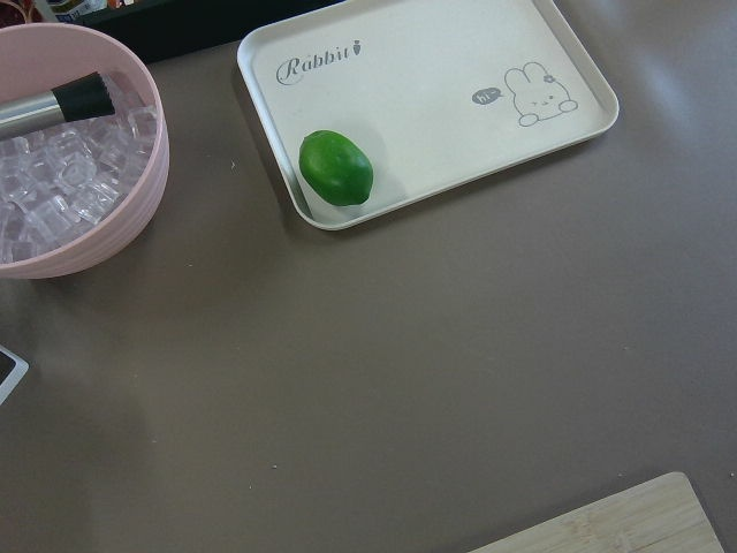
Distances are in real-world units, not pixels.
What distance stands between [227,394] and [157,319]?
0.084 meters

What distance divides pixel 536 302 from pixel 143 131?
0.329m

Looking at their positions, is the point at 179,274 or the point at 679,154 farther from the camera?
the point at 679,154

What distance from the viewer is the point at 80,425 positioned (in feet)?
1.291

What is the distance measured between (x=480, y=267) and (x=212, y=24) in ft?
1.095

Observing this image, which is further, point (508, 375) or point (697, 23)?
point (697, 23)

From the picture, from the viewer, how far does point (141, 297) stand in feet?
1.402

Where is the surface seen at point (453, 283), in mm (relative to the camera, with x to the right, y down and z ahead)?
(68, 3, 433)

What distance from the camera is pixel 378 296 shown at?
429mm

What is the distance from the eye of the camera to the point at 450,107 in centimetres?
48.9

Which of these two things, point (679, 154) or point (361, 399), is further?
point (679, 154)

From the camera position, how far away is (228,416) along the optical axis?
397 millimetres

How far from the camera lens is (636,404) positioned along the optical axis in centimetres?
40.2

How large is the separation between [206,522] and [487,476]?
200 mm

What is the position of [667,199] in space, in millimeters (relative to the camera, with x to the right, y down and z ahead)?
(257, -69, 461)

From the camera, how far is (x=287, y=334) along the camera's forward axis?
418 millimetres

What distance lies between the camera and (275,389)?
1.325ft

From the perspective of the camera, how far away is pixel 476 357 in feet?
1.356

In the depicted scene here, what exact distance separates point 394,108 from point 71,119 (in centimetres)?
26.2

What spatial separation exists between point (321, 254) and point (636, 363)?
0.261m

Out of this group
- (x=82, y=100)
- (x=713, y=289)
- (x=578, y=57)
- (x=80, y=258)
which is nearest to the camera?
(x=80, y=258)

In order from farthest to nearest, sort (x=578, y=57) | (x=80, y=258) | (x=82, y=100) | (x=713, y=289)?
(x=578, y=57) → (x=713, y=289) → (x=82, y=100) → (x=80, y=258)

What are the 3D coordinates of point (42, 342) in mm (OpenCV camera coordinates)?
(-253, 49, 414)
